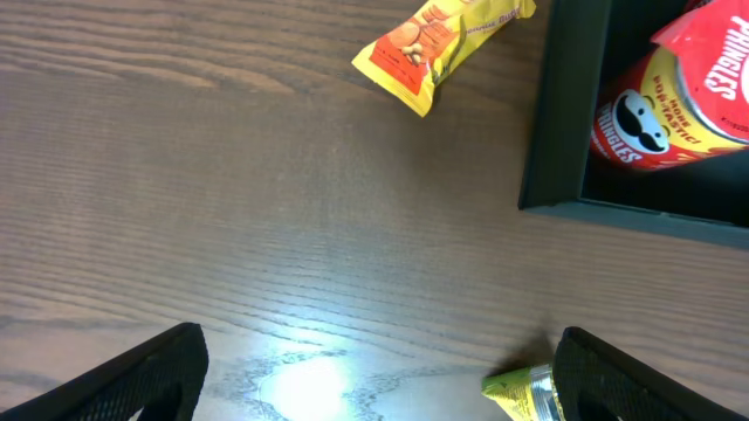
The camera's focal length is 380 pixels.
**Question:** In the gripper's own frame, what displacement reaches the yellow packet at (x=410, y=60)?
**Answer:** 2.2 centimeters to the right, 5.2 centimeters up and 19.8 centimeters forward

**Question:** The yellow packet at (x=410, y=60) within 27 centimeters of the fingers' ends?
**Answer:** yes

